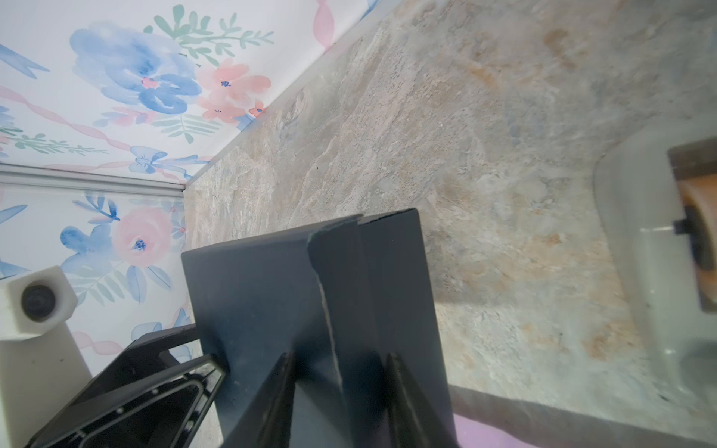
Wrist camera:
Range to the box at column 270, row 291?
9.3 cm.
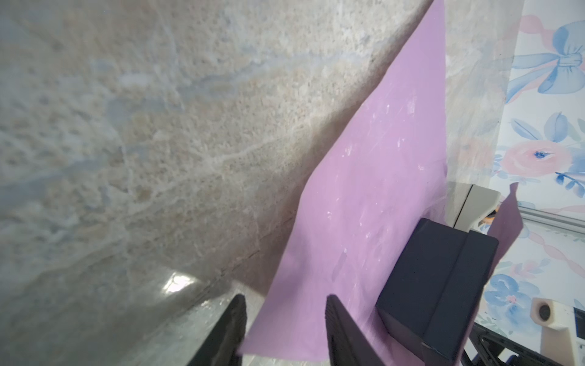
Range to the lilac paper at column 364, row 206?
15.3 cm.
